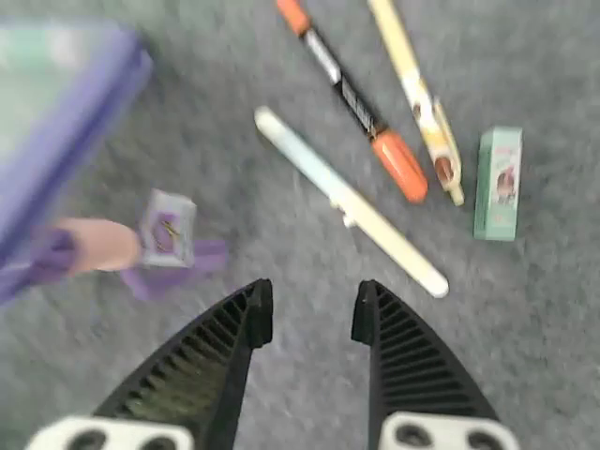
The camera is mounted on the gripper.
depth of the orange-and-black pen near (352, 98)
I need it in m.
0.236 meters
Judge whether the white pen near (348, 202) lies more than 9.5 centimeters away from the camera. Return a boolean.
true
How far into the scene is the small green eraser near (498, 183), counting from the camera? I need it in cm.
22.7 centimeters
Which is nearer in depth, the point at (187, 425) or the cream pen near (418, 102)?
the point at (187, 425)
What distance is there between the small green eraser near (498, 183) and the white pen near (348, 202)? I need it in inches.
3.2 inches
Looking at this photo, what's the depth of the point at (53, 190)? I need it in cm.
15.8 centimeters
